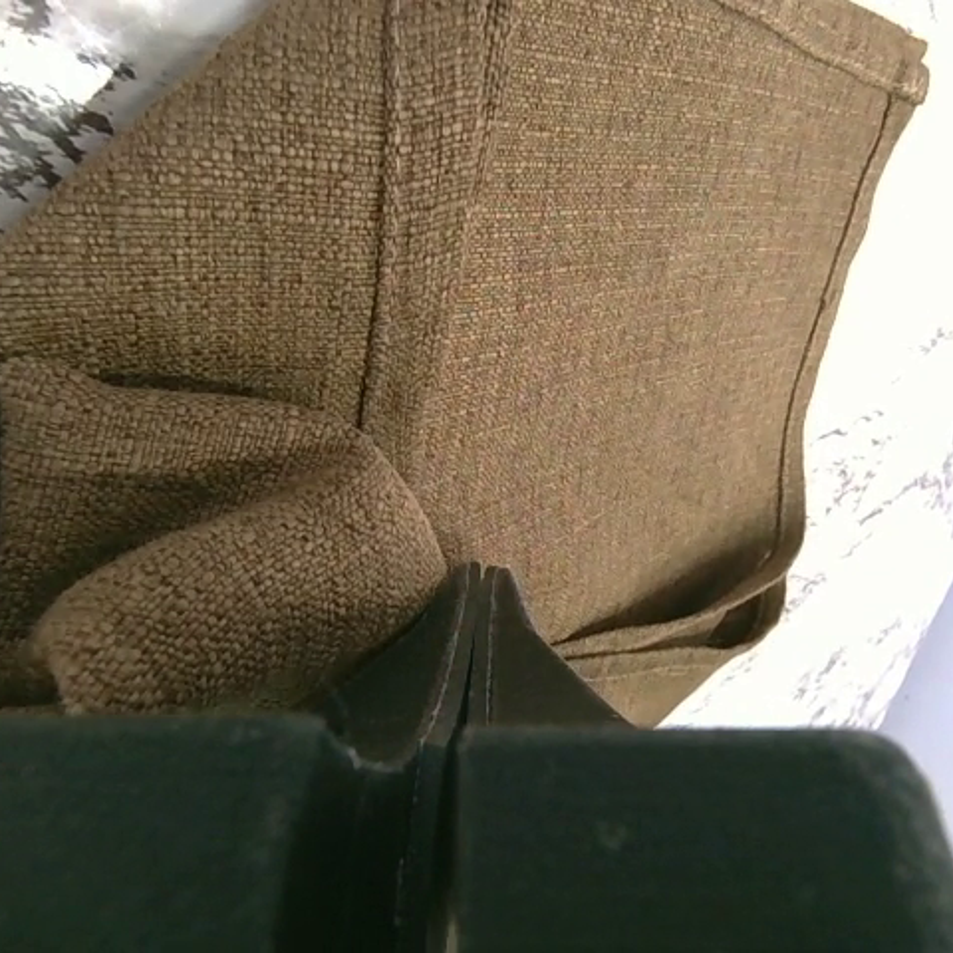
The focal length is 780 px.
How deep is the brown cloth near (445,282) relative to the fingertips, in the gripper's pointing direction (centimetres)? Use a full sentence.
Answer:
Along the gripper's pointing direction, the brown cloth near (445,282) lies ahead of the fingertips by 2.3 cm.
